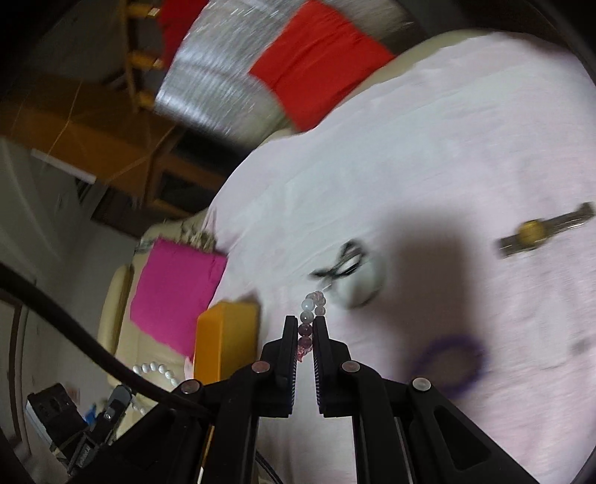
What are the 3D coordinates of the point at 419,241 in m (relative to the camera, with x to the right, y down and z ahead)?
(0.108, -0.018, 0.189)

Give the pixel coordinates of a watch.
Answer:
(536, 231)

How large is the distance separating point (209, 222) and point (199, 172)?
31.1cm

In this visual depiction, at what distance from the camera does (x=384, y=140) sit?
27.1 centimetres

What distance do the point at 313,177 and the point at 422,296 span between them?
0.31m

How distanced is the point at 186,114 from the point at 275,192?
2.408 ft

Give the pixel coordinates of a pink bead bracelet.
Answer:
(307, 317)

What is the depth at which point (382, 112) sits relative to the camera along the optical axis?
0.29 meters

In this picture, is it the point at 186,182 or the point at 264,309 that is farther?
the point at 186,182

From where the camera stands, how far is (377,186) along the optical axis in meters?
0.26

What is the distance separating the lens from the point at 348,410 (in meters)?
0.07

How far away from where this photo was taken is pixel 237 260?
589 millimetres

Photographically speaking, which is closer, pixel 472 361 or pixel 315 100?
pixel 472 361

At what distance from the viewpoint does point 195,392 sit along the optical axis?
0.06 m

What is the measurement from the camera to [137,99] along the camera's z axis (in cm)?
69.5

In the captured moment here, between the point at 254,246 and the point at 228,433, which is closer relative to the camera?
the point at 228,433

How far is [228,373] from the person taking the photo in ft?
1.00

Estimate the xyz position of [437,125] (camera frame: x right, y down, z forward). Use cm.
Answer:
(16.3, -16.2, 20.1)

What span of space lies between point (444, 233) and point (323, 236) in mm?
168
